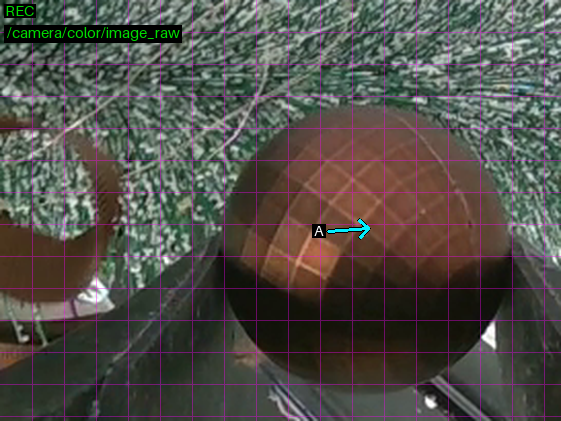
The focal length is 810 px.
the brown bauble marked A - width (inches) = 1.8
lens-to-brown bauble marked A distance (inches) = 4.6
